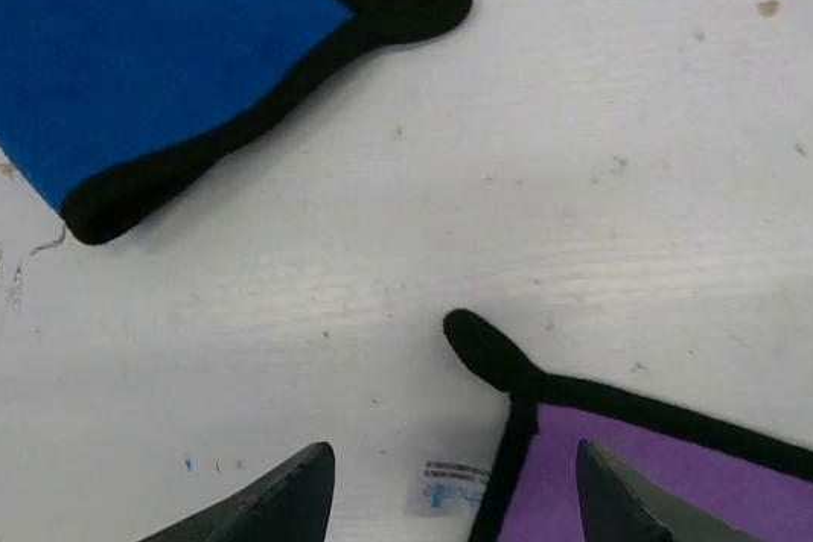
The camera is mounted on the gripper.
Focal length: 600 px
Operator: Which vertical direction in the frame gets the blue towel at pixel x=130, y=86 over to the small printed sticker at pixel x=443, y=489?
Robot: Down.
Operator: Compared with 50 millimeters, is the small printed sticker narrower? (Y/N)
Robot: Y.
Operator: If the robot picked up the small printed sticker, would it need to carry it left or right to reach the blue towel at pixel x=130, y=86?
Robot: Left.
